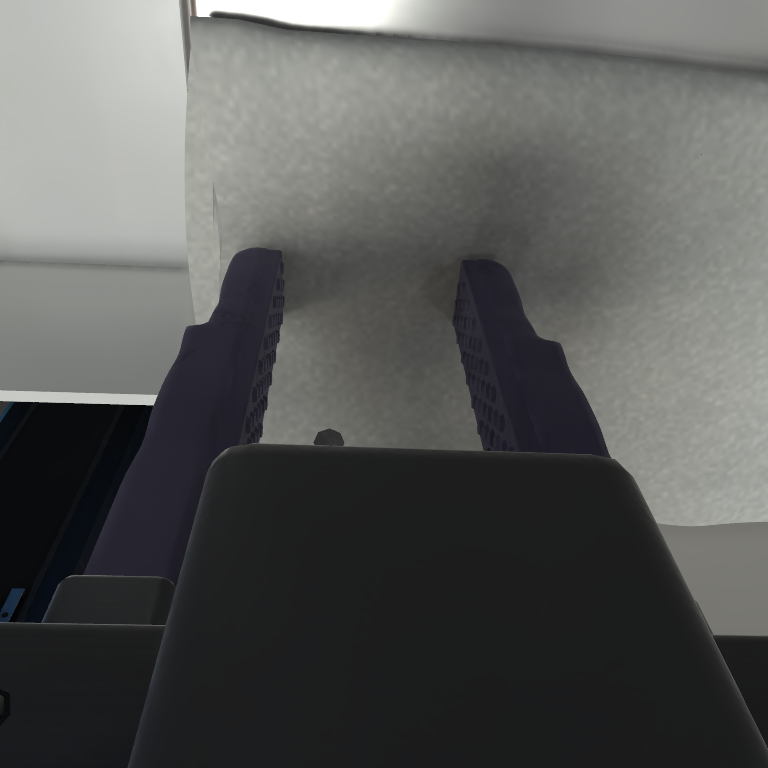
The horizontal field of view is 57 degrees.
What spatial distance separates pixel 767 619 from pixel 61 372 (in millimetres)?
321

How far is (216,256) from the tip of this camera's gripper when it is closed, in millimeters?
37

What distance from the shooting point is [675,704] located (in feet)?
0.116

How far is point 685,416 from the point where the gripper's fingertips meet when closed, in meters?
0.088

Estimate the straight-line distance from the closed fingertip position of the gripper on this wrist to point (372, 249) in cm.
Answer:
1.1

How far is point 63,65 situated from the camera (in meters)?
0.381

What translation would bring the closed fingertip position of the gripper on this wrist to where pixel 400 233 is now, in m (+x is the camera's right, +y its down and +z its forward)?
(0.007, -0.010, -0.011)

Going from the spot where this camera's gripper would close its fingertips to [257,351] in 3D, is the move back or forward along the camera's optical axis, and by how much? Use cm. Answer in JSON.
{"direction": "back", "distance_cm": 4.4}

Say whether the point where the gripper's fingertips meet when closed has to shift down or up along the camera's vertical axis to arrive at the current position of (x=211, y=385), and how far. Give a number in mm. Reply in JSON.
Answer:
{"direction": "down", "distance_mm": 23}

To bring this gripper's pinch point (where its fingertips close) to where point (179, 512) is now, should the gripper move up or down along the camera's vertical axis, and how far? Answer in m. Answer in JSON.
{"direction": "down", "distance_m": 0.039}

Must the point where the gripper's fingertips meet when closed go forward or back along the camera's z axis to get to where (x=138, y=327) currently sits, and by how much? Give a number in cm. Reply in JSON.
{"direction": "forward", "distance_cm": 21.4}

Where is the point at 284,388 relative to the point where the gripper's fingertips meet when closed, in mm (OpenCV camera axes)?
(-21, 24, 7)

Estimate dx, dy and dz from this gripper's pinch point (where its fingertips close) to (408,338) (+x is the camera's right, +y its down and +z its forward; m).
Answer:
(0.009, 0.012, 0.005)

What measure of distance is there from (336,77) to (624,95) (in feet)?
0.186

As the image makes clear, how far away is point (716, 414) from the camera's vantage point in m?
0.182

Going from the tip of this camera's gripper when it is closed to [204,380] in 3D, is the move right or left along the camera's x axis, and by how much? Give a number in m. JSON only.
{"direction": "left", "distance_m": 0.025}

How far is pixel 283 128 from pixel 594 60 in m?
0.063

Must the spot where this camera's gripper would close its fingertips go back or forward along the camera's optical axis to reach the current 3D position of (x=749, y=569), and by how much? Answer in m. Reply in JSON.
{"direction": "forward", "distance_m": 0.074}

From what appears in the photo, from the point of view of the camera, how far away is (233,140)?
0.138m

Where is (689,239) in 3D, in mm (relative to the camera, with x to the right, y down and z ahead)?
(68, -32, 158)
